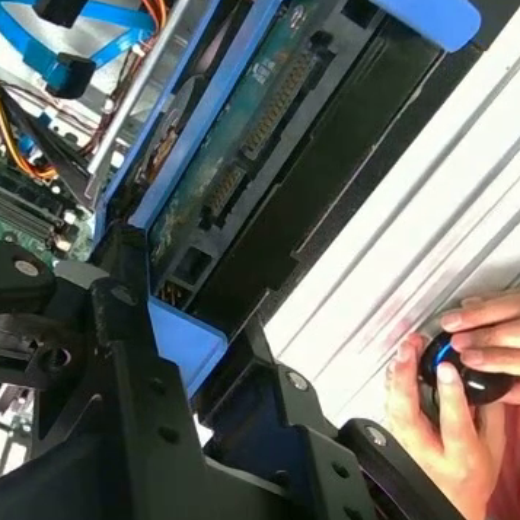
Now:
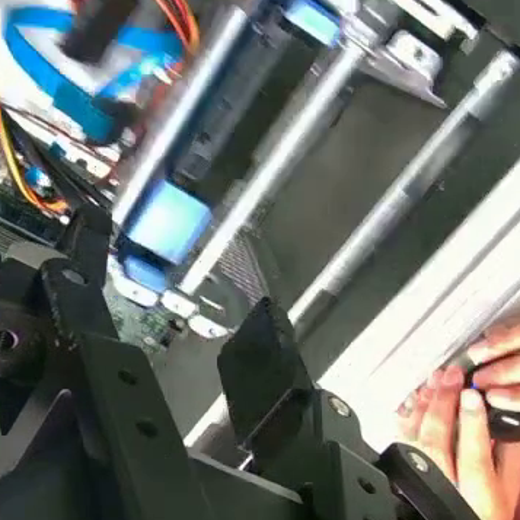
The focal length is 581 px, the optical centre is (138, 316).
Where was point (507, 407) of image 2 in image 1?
[479, 368]
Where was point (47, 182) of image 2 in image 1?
[39, 153]
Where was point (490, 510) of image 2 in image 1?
[464, 474]
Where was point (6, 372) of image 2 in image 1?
on the gripper
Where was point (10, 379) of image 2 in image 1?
on the gripper
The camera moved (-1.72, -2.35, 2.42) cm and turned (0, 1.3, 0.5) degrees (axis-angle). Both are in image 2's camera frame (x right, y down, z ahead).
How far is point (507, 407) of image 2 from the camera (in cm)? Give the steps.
Same point in image 1: (479, 368)
Lens distortion: too large to triangulate
Estimated depth ≈ 38.6 cm
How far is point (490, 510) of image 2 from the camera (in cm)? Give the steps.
Same point in image 1: (464, 474)
Lens distortion: small
Corrected for the turn = (464, 474) rotated by (0, -1.3, -0.5) degrees = (448, 469)
Shift in x = 448 − 490 = -42 px
Pixels from centre = 448 − 138 = 310 px
Depth = (focal length × move right − pixels from centre × move ahead) ÷ shift = (581 × (-1.72) − 310 × 2.42) ÷ (-42) = (-999.32 − 750.2) ÷ (-42) = -1749.52 ÷ (-42) = 41.7 cm
